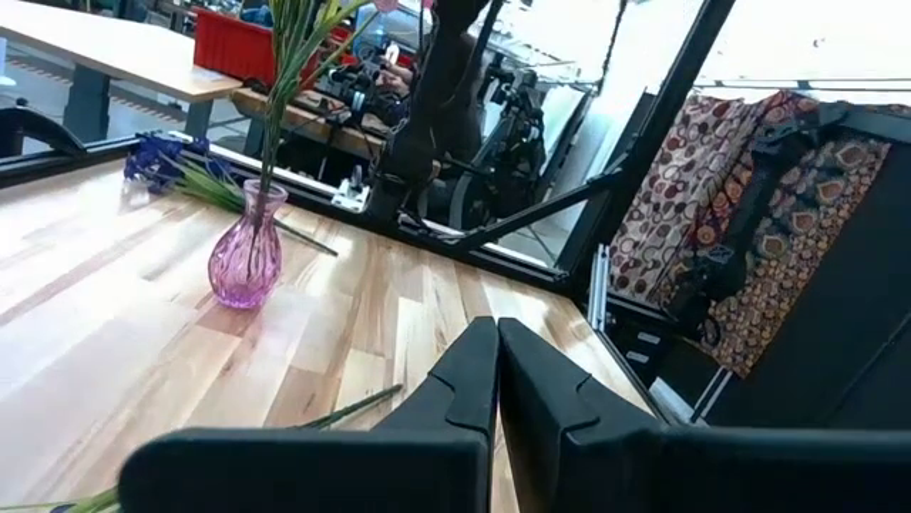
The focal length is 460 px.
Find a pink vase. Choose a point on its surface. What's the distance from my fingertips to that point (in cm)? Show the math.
Where the fingertips would meet: at (501, 341), depth ≈ 11.0 cm
Pink vase: at (242, 275), depth ≈ 40.6 cm
Forward = object depth - fingertip depth = 40.6 - 11.0 = 29.6 cm
Right of the fingertips ≈ -20.1 cm
Down from the fingertips ≈ -0.5 cm
Distance = sqrt(forward^2 + right^2 + down^2) = sqrt(29.6^2 + (-20.1)^2 + (-0.5)^2) = 35.8 cm
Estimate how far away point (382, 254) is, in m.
0.683
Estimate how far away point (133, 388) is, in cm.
30.1
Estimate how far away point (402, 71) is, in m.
1.838
